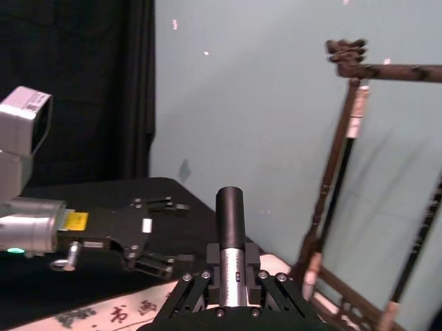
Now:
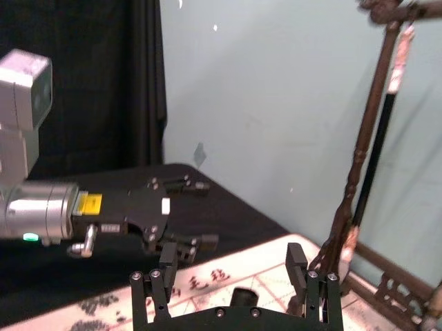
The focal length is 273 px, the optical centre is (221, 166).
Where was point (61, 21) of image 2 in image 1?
[58, 35]
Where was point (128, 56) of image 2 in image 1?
[121, 70]
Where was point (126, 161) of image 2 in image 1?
[112, 171]
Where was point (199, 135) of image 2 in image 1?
[185, 152]
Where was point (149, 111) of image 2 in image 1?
[138, 125]
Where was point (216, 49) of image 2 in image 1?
[205, 74]
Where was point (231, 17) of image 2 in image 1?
[221, 47]
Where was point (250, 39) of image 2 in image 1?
[236, 70]
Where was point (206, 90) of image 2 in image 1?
[194, 111]
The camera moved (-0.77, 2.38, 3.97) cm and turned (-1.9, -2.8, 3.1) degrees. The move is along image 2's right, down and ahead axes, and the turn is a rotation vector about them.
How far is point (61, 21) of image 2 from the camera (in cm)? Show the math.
Match in image 1: (58, 35)
Lens distortion: small
Without the rotation = (58, 35) rotated by (1.9, 2.8, -3.1) degrees = (66, 36)
Parallax in y = 36 - 21 = 15 px
Pixels from centre = 36 - 166 = -130 px
Depth = (focal length × move down - pixels from centre × move ahead) / parallax = (273 × 2.38 - (-130) × 3.97) / 15 = (649.74 - (-516.1)) / 15 = 1165.84 / 15 = 77.7 cm
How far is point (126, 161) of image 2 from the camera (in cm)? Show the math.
Match in image 1: (112, 171)
Lens distortion: small
Without the rotation = (112, 171) rotated by (1.9, 2.8, -3.1) degrees = (127, 167)
Parallax in y = 167 - 161 = 6 px, too small to triangulate
Depth ≈ 101.8 cm
